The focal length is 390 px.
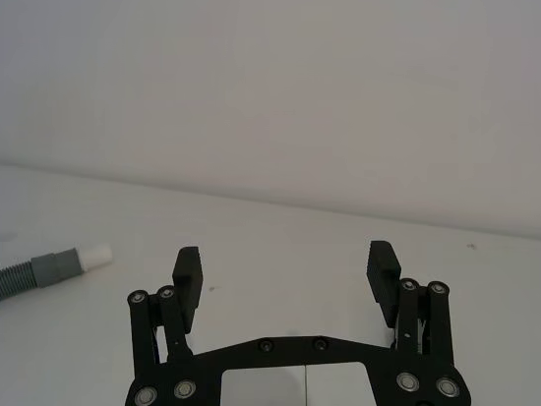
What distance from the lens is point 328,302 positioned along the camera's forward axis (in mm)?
341

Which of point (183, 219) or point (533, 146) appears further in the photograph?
point (183, 219)

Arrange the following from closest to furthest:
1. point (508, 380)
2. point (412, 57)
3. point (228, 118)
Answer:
1. point (508, 380)
2. point (412, 57)
3. point (228, 118)

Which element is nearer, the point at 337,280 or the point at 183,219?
the point at 337,280

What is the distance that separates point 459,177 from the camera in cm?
40.3

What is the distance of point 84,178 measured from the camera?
518mm

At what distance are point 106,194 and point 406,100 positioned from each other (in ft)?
1.205

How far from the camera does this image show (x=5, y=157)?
0.549 m

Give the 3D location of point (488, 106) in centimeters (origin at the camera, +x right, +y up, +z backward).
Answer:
(20.4, 9.0, -36.1)

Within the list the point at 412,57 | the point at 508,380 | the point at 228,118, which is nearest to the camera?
the point at 508,380

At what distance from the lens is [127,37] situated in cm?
42.3

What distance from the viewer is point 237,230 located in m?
0.434

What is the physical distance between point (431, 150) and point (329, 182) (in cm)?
11.4

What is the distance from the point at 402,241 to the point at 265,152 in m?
0.183

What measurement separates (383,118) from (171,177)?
27.3cm

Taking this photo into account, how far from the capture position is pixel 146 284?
0.356 meters

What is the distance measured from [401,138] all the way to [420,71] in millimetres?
67

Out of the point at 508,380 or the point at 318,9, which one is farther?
the point at 318,9

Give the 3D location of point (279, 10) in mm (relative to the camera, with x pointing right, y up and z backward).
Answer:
(9, 183, -368)

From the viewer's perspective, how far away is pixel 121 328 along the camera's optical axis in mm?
314

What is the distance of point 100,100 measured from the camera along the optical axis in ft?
1.545

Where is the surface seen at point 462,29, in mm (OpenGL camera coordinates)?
(169, 152, -339)

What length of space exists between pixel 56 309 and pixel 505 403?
13.73 inches
